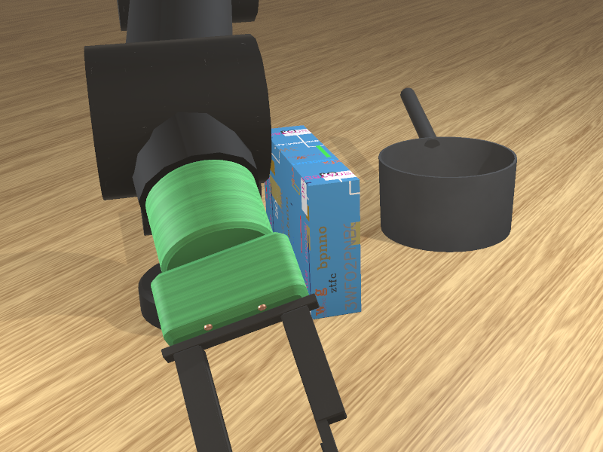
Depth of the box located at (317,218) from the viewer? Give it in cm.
Maybe 83.0 centimetres.
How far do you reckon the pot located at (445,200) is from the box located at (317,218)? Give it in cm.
Straight line: 22.1 centimetres.
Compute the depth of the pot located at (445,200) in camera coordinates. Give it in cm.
Roughly 98.9 centimetres.
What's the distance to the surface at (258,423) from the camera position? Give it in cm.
It's roughly 70.6 centimetres from the lens.
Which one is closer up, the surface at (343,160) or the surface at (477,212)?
Going with the surface at (477,212).
